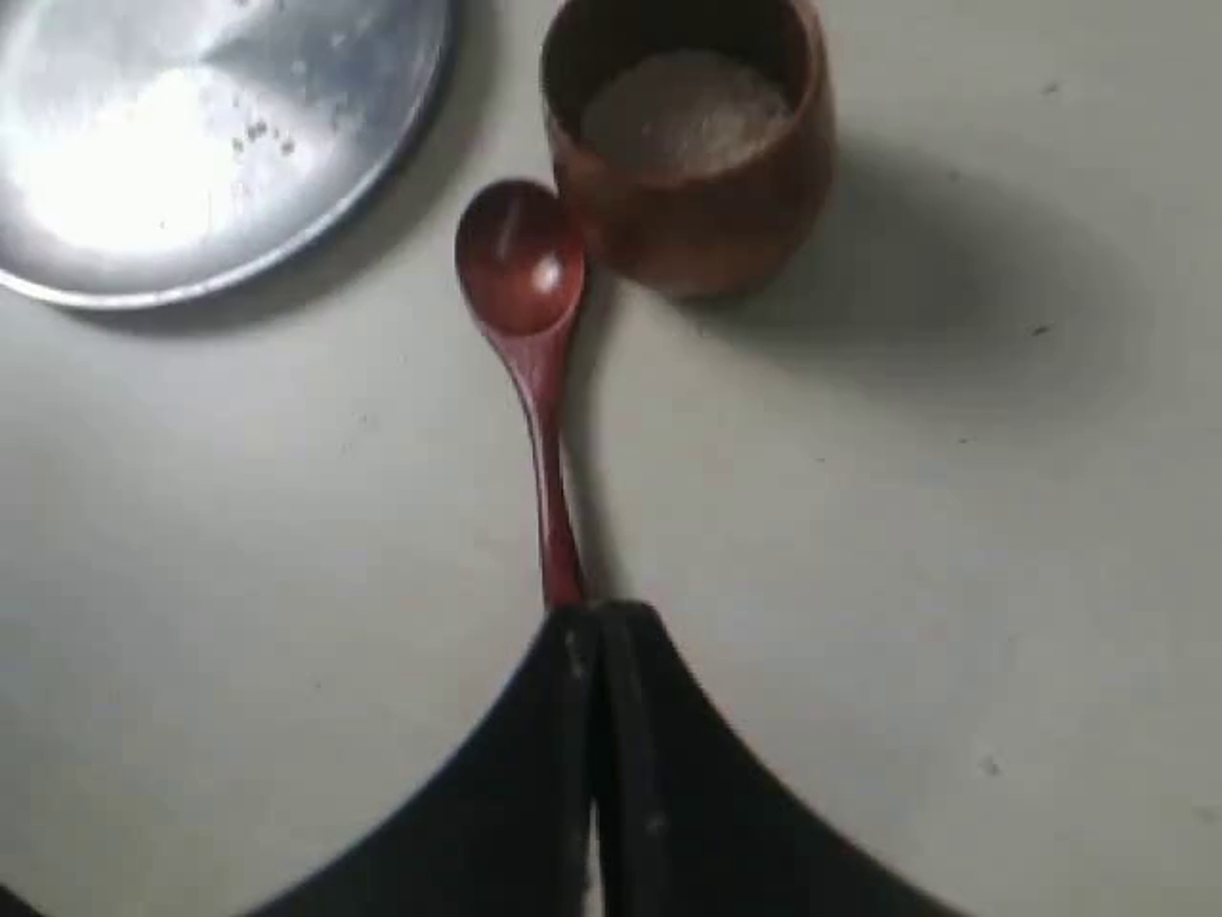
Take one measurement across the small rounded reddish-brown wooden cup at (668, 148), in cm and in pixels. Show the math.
Physical size ≈ 6.7 cm
Edge pixels: (550, 148), (835, 148)
Size in pixels = 835 − 550 = 285 px
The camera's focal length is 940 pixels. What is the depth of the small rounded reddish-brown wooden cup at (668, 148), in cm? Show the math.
Depth = focal length × physical size ÷ size in pixels = 940 × 6.7 ÷ 285 = 22.1 cm
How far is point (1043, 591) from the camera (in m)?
0.244
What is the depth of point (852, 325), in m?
0.271
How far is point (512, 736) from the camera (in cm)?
8.4
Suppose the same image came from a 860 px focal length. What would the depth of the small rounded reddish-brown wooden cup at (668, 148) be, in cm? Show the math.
Depth = focal length × physical size ÷ size in pixels = 860 × 6.7 ÷ 285 = 20.2 cm
